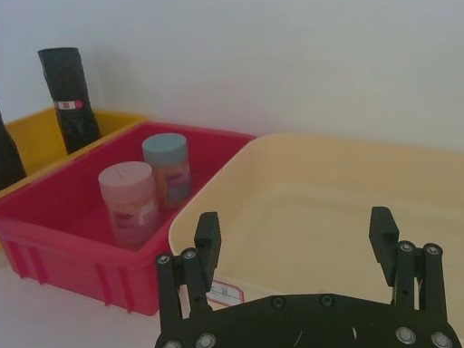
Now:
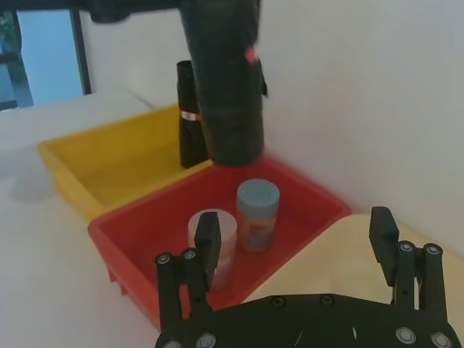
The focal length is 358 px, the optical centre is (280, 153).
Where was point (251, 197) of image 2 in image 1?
[158, 146]
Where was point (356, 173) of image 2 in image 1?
[251, 107]
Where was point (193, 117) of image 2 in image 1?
[72, 105]
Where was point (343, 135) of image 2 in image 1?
[228, 75]
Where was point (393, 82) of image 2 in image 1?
[257, 8]
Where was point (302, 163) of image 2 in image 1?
[199, 120]
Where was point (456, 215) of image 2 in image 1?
[342, 106]
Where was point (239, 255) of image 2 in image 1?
[163, 213]
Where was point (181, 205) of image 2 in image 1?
[85, 184]
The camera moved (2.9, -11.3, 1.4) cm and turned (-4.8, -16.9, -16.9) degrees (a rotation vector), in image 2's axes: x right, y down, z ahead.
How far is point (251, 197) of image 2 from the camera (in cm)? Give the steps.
Same point in image 1: (158, 146)
Lens distortion: small
Without the rotation = (158, 146) rotated by (4.8, 16.9, 16.9) degrees = (277, 99)
Shift in y = 99 − 197 = -98 px
Pixels from centre = 99 − 153 = -54 px
Depth = (focal length × move down − pixels from centre × move ahead) / shift = (358 × (-11.3) − (-54) × 1.4) / (-98) = (-4045.4 − (-75.6)) / (-98) = -3969.8 / (-98) = 40.5 cm
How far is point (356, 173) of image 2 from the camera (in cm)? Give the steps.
Same point in image 1: (251, 107)
Lens distortion: small
Without the rotation = (251, 107) rotated by (4.8, 16.9, 16.9) degrees = (377, 84)
Shift in y = 84 − 173 = -89 px
Pixels from centre = 84 − 153 = -69 px
Depth = (focal length × move down − pixels from centre × move ahead) / shift = (358 × (-11.3) − (-69) × 1.4) / (-89) = (-4045.4 − (-96.6)) / (-89) = -3948.8 / (-89) = 44.4 cm
